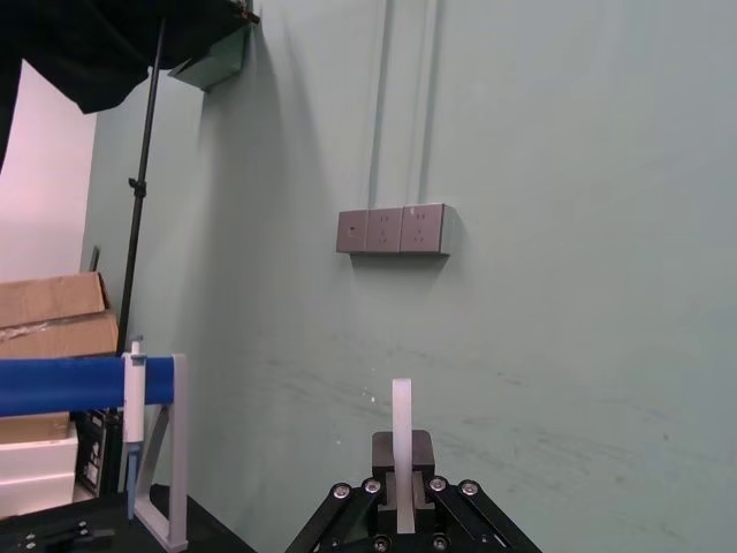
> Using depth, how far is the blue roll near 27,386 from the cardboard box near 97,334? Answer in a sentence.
The segment joining the blue roll near 27,386 and the cardboard box near 97,334 has a length of 49.3 inches.
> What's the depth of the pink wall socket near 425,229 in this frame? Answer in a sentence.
The pink wall socket near 425,229 lies at roughly 31.5 inches from the camera.
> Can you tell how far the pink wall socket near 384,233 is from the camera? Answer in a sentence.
The camera sees the pink wall socket near 384,233 at a depth of 34.1 inches.
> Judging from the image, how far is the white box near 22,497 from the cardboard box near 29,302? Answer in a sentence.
Taking depth into account, the white box near 22,497 and the cardboard box near 29,302 are 24.9 inches apart.
